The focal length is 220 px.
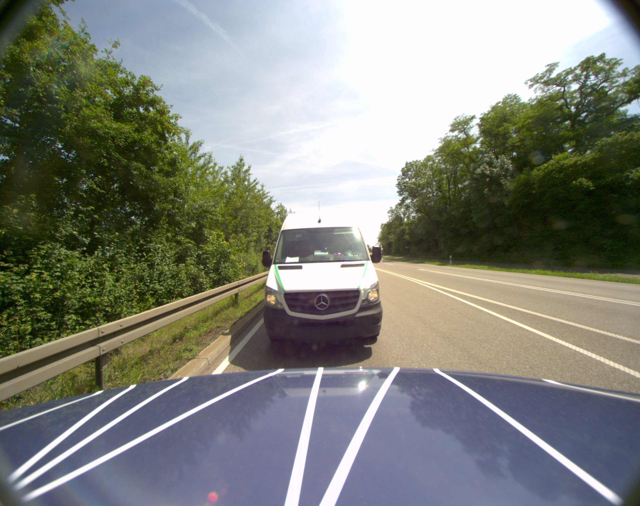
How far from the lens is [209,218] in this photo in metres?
10.3

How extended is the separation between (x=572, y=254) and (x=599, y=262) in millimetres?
2189

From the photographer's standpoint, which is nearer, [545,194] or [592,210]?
[592,210]

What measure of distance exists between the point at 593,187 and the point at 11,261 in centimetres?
2757

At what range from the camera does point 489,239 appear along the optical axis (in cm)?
2805

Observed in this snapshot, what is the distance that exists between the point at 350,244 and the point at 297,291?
98.7 inches

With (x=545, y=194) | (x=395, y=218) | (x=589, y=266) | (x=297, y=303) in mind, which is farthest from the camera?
(x=395, y=218)

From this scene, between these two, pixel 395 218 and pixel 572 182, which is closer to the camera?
pixel 572 182

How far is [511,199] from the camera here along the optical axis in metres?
21.3

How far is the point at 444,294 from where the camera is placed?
8.37 m

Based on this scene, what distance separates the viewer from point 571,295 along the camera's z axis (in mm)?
7609

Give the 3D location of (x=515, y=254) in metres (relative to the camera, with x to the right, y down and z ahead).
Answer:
(20.64, -0.09, 23.90)

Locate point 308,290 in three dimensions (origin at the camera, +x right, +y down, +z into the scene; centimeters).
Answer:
(-19, 51, 331)

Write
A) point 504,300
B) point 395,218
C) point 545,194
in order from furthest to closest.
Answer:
point 395,218, point 545,194, point 504,300

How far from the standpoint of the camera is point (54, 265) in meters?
4.04

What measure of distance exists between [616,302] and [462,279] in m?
5.91

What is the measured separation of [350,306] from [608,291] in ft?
35.4

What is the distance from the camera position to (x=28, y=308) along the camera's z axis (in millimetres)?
3555

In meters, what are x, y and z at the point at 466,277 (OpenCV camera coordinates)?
(8.61, 1.27, 13.29)

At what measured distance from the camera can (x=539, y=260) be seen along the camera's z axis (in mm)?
20486

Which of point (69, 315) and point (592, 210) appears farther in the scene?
point (592, 210)

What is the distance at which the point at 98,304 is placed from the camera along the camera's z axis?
471cm

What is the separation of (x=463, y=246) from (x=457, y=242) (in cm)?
243
